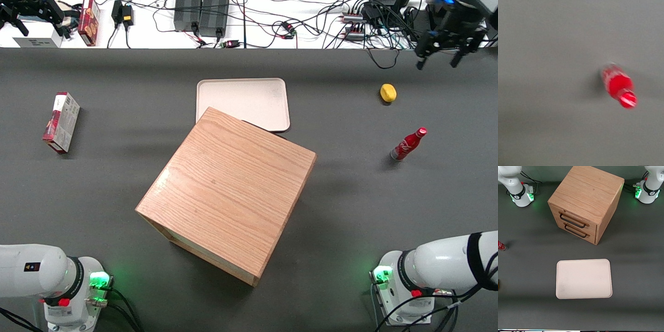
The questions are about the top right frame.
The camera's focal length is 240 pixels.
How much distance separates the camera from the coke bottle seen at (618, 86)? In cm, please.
43.5
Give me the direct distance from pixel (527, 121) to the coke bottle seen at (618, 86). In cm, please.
27.0
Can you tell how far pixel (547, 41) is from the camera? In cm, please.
54.0
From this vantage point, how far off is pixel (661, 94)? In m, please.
0.593
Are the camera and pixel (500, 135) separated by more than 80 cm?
No
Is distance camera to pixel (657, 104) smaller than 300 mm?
No
